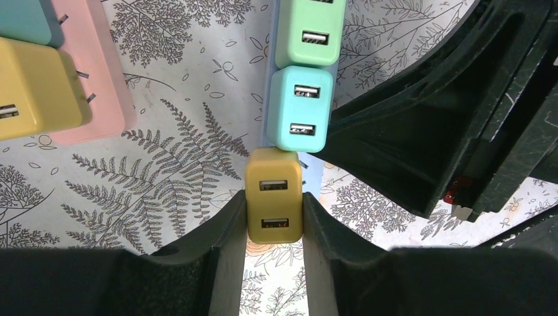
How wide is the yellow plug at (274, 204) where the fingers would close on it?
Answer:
~2.5 centimeters
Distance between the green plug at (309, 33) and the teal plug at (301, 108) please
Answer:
~3.3 centimeters
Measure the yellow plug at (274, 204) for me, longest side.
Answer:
~4.5 centimeters
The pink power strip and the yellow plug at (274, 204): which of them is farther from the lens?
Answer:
The pink power strip
